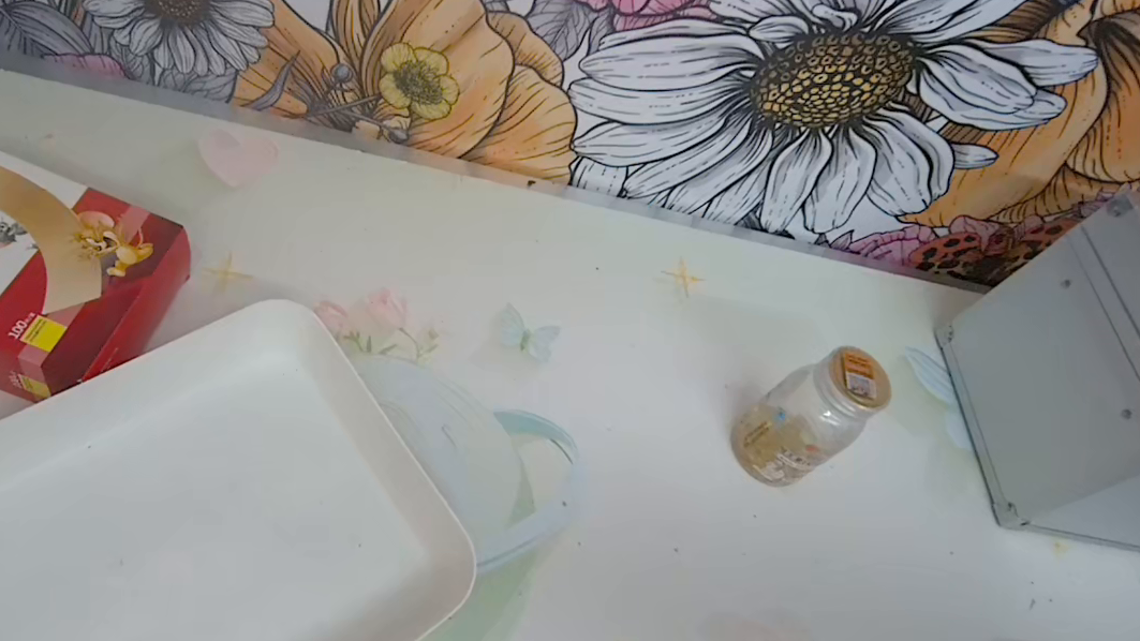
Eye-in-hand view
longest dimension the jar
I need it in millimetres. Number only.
101
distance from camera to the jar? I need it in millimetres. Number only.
430
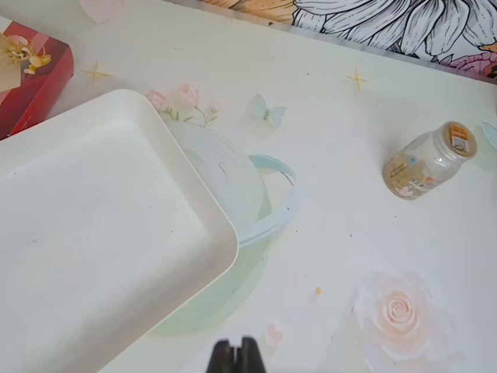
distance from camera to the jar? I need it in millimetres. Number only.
398
